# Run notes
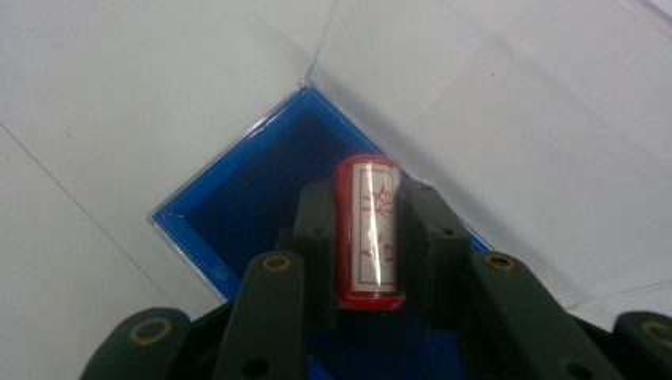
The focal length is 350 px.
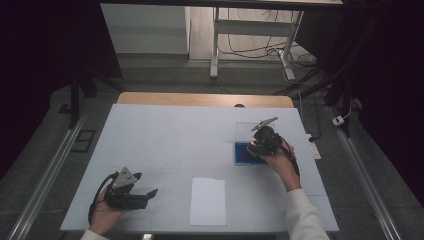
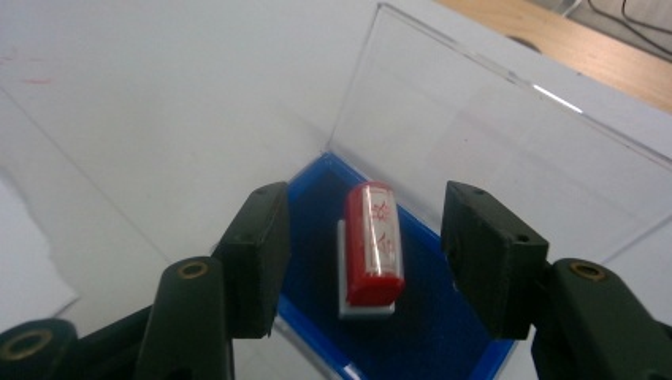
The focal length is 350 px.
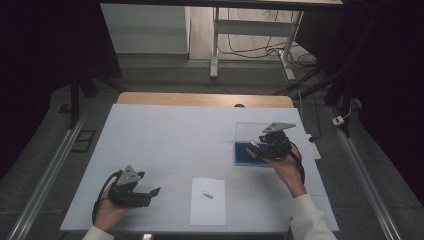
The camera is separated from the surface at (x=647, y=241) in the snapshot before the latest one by 20.1cm.
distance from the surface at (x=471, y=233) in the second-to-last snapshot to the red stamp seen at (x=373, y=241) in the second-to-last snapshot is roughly 5.2cm
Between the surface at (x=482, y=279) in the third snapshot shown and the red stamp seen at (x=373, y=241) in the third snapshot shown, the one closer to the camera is the surface at (x=482, y=279) in the third snapshot shown.
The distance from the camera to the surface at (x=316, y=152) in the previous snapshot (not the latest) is 22.1cm.
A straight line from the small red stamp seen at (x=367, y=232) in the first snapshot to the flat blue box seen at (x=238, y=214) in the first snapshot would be 6.2cm long.
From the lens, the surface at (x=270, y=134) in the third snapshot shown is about 22.6cm away.
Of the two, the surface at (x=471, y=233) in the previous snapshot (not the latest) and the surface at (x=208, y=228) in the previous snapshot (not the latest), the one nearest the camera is the surface at (x=471, y=233) in the previous snapshot (not the latest).
